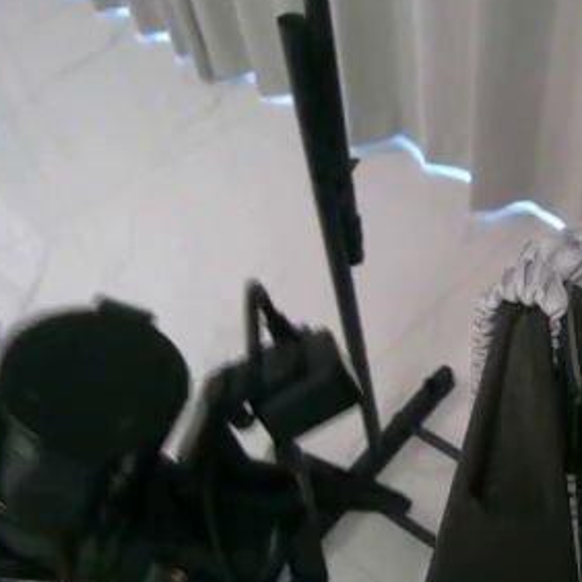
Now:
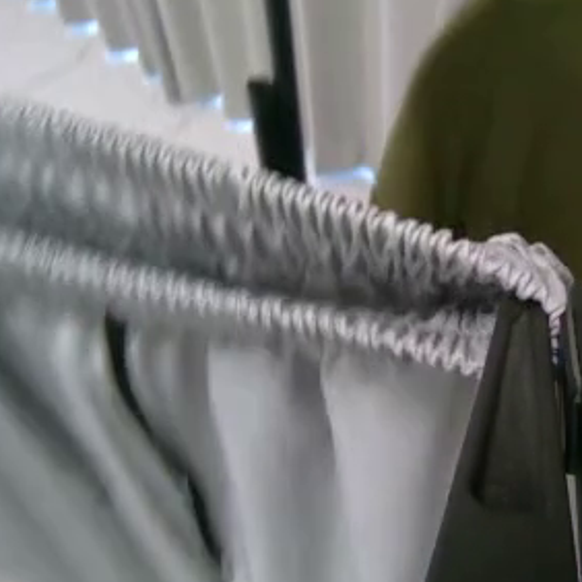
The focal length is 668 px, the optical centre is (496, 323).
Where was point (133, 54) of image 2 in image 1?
[164, 36]
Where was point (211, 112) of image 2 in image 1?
[244, 87]
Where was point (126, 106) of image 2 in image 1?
[160, 87]
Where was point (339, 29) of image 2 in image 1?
out of view
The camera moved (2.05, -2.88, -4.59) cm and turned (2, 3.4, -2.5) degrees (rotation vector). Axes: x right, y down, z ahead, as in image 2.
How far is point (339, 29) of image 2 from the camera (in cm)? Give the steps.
Match in image 1: out of view, so can't triangulate
Estimated depth ≈ 140.4 cm
